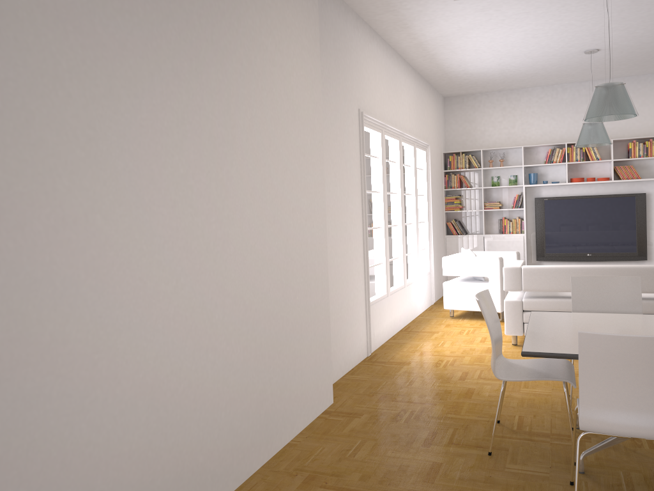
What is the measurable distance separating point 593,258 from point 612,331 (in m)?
6.57

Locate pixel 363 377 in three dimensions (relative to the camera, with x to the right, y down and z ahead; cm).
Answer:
(33, 129, 508)

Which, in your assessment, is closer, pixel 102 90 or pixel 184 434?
pixel 102 90

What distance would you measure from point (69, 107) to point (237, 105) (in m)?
1.22

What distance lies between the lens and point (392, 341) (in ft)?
21.2

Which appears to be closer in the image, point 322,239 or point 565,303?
point 322,239

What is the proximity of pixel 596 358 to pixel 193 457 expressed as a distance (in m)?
1.92

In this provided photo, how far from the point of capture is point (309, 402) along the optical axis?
4.01m

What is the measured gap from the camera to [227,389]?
3025mm

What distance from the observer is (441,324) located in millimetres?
7301

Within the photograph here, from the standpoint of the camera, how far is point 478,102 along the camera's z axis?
10.0 metres

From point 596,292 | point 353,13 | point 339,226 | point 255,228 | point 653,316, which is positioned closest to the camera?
point 255,228

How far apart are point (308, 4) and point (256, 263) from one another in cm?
205

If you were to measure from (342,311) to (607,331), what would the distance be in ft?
7.82

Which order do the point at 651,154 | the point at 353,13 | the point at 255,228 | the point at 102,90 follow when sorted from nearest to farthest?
the point at 102,90, the point at 255,228, the point at 353,13, the point at 651,154

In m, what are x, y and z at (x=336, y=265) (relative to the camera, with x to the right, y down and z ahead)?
(0.08, 0.29, 5.06)

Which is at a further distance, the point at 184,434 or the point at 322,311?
the point at 322,311

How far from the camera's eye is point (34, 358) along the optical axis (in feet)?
6.30

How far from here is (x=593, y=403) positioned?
8.26 ft

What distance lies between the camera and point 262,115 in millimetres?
3465

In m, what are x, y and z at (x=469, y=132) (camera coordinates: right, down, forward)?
(2.55, -1.81, 10.11)

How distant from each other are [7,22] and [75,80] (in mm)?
302

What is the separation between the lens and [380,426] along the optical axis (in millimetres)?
3900
